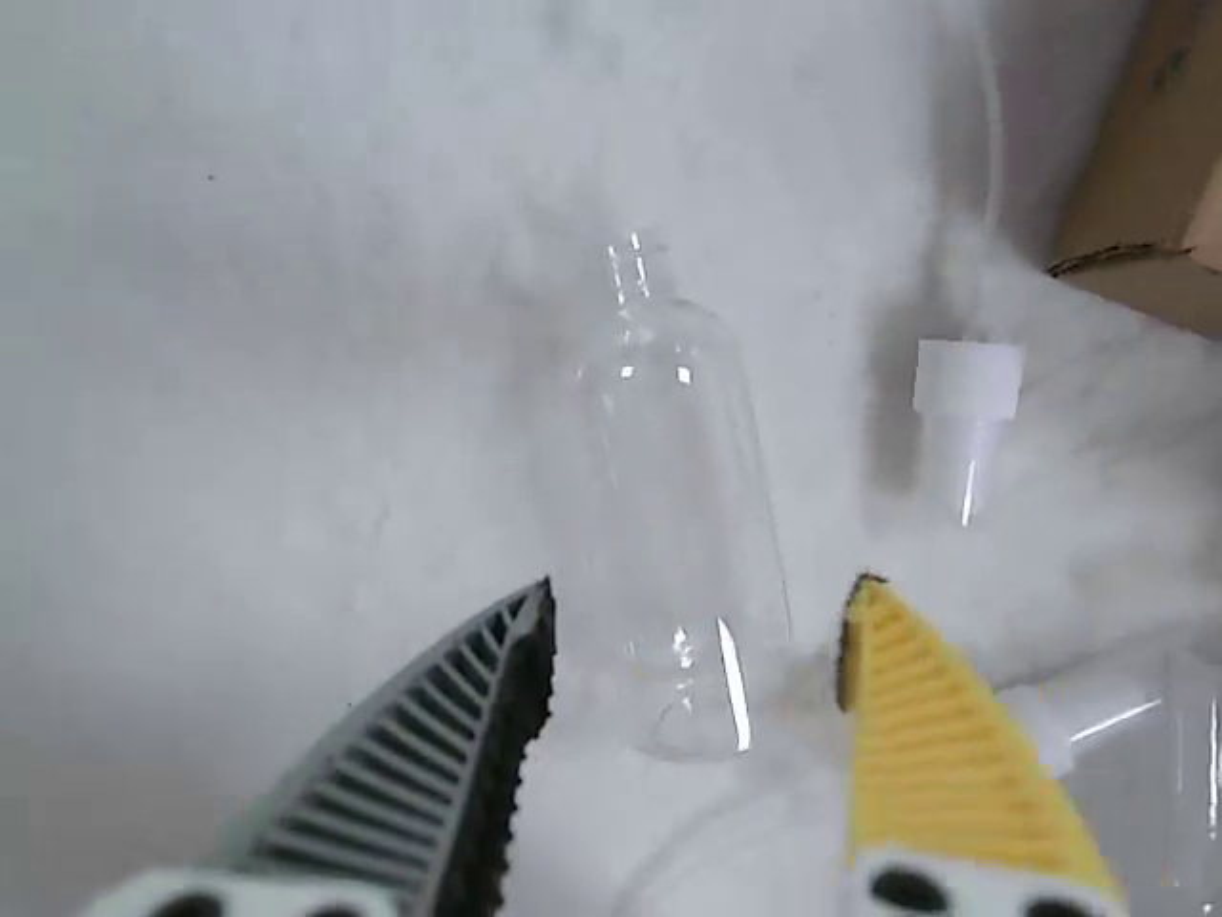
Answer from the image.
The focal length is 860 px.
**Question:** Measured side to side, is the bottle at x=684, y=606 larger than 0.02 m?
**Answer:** yes

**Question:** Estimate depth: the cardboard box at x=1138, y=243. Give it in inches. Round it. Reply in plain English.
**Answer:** Looking through the camera, the cardboard box at x=1138, y=243 is about 6 in away.

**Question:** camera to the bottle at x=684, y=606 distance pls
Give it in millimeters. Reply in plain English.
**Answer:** Looking through the camera, the bottle at x=684, y=606 is about 216 mm away.

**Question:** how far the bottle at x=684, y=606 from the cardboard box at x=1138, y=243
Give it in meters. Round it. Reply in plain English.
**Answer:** Measured point to point, the bottle at x=684, y=606 and the cardboard box at x=1138, y=243 are 0.12 m apart.

